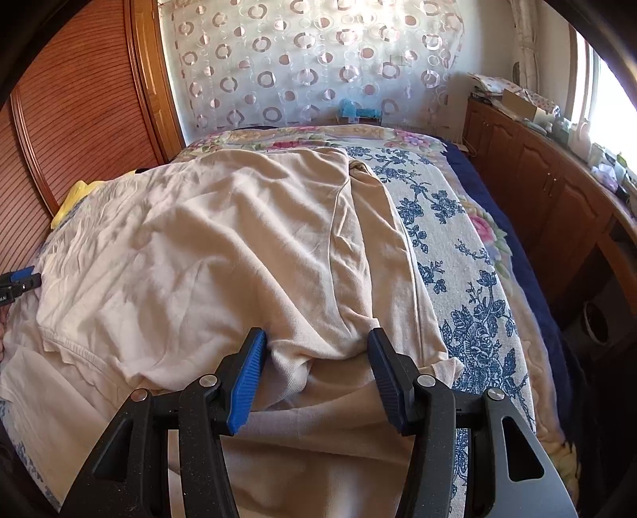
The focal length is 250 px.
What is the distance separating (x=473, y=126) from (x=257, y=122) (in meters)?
1.71

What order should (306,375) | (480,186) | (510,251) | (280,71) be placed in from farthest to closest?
(280,71), (480,186), (510,251), (306,375)

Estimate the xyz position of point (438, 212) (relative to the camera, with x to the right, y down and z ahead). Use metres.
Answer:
(0.132, -0.065, 0.239)

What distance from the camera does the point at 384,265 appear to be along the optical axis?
0.17 m

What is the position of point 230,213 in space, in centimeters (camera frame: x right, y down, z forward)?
(-7.4, -5.1, 20.0)

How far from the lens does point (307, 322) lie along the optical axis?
0.425 feet

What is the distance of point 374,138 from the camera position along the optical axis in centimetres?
105.7

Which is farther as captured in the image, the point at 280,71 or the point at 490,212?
the point at 280,71

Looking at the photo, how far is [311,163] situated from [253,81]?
6.175 feet

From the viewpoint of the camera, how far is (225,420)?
63mm

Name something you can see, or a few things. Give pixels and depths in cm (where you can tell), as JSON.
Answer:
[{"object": "cream-beige garment", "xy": [239, 247], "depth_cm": 16.4}, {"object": "brown wooden cabinet", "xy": [549, 187]}]

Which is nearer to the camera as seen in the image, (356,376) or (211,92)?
(356,376)

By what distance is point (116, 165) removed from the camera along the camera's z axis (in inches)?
30.36

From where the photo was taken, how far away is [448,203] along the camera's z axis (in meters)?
0.25

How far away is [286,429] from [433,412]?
3.00 inches

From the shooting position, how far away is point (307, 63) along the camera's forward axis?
1329 millimetres

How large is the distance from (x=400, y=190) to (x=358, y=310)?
0.637 feet

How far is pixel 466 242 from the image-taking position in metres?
0.20
